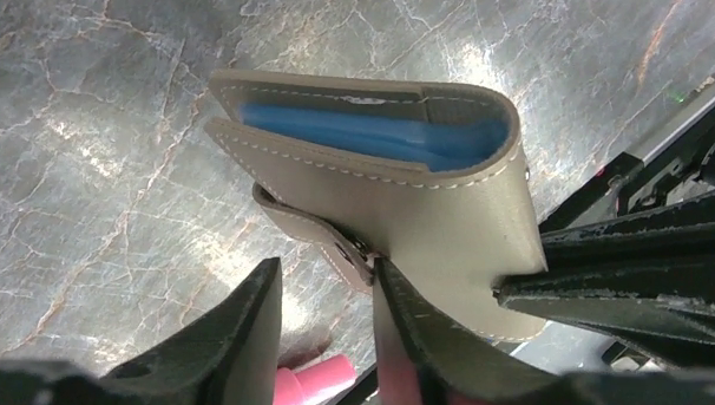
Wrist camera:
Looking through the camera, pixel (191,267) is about 21 centimetres away.
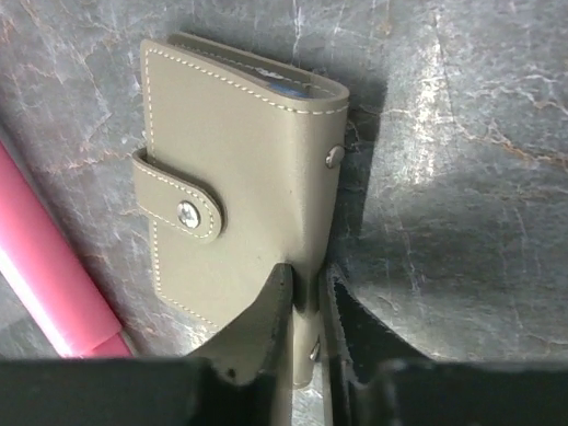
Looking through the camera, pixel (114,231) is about 23 centimetres away.
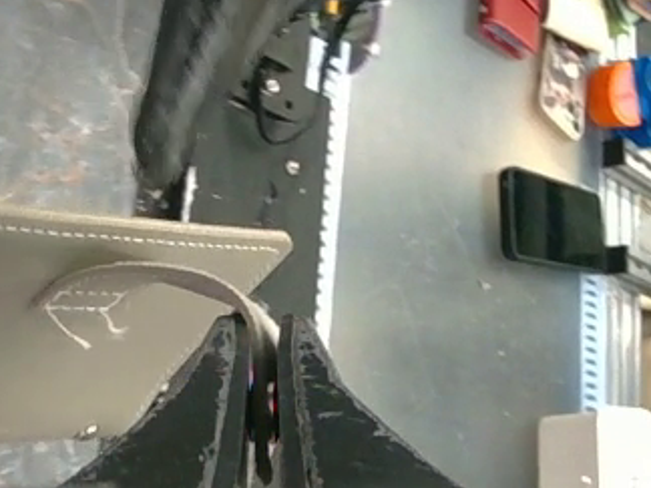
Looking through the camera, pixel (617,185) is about 91 centimetres away.
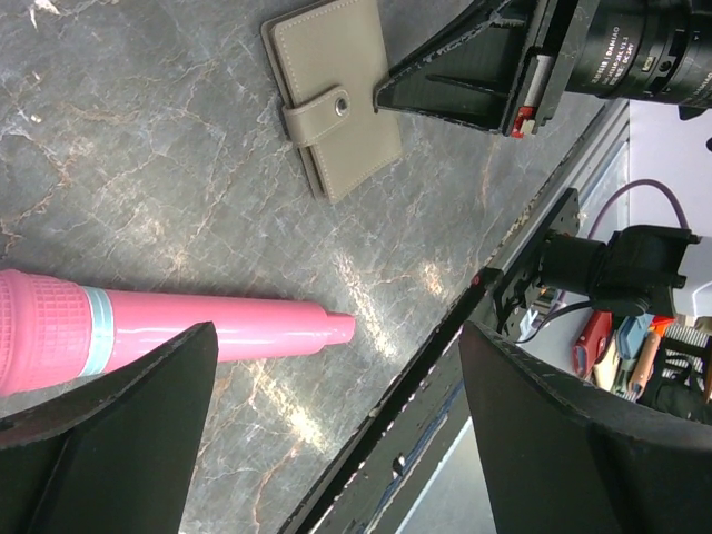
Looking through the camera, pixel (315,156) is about 28 centimetres away.
